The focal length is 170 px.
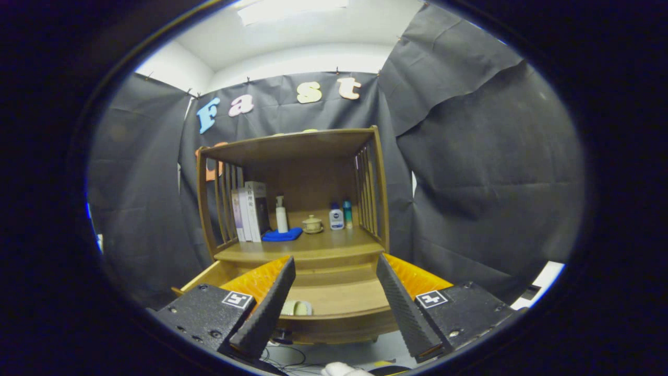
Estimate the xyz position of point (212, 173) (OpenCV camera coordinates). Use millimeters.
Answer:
(-910, -139, 946)

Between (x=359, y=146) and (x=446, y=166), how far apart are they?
0.46 metres

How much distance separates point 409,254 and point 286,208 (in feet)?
3.06

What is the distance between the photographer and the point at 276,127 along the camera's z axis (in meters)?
1.05

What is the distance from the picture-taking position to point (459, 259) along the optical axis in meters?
0.58

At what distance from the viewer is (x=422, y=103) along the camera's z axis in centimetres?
71.2

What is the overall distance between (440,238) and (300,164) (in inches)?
33.86

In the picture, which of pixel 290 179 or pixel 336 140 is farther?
pixel 290 179

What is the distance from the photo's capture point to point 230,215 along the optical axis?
1.880 ft

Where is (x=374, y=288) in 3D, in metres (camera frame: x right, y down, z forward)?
(0.102, 0.320, 0.390)

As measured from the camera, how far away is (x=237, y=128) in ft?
3.29

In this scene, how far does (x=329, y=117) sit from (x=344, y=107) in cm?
15.3

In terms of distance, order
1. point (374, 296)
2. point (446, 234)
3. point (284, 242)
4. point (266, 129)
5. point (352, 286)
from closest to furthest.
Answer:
1. point (374, 296)
2. point (352, 286)
3. point (284, 242)
4. point (446, 234)
5. point (266, 129)

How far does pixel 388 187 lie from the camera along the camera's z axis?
43.24 inches

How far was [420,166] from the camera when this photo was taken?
0.90 meters

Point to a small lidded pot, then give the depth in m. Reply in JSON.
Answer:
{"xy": [312, 224], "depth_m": 0.686}

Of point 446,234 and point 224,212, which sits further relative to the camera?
point 446,234

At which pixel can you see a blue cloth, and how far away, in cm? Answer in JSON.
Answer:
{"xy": [279, 237], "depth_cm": 60.8}

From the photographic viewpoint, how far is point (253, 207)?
592 mm

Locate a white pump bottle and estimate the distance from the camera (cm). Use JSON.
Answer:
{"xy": [281, 214], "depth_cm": 70.8}

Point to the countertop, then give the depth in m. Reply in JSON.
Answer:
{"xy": [313, 248], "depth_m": 0.513}

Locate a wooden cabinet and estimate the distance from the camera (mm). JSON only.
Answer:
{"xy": [292, 151], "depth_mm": 591}
